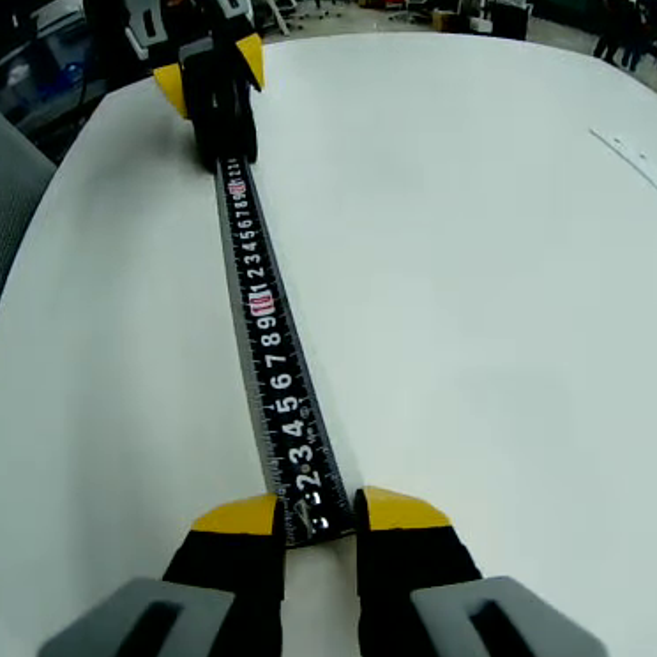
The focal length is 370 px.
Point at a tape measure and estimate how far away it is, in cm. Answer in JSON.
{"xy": [301, 465], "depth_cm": 12.0}
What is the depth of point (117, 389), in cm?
16.0
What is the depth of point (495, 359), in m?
0.159
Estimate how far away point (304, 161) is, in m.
0.261
